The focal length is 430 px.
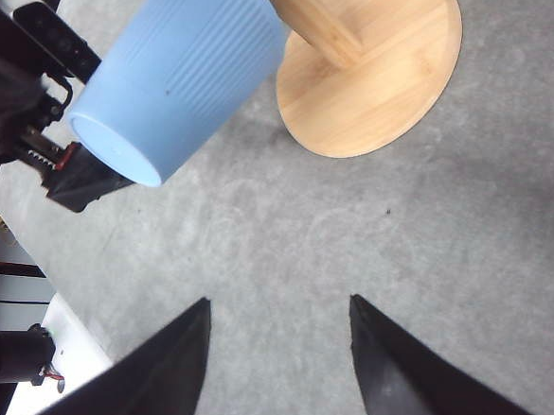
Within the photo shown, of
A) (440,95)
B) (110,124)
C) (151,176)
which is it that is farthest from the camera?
(440,95)

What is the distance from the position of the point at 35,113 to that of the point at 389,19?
0.249 meters

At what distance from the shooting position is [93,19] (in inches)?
26.63

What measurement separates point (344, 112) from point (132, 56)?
0.161 metres

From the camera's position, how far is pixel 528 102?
9.70 inches

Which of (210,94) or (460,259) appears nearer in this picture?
(210,94)

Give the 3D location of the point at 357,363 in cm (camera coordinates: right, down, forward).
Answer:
(2.1, 4.1, 11.1)

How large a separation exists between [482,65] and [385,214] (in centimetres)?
11.0

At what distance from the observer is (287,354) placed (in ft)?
1.038

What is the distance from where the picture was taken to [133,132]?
0.666ft

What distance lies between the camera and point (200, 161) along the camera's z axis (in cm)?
43.1

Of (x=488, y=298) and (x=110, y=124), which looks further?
(x=488, y=298)

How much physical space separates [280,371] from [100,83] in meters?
0.229

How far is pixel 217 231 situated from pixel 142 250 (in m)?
0.115

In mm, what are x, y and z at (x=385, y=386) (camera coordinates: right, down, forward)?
(23, 38, 92)

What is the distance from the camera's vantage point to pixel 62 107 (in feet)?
1.001

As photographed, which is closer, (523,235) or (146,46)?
(146,46)

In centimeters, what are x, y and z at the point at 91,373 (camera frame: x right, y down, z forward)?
(-20.4, 18.3, 47.4)

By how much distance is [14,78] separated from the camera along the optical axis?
0.250 m

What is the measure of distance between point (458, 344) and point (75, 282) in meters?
0.461

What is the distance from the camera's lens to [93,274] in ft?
1.690

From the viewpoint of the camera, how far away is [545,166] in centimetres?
23.4

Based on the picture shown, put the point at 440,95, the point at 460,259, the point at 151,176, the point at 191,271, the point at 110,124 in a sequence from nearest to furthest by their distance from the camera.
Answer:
the point at 110,124, the point at 151,176, the point at 460,259, the point at 440,95, the point at 191,271
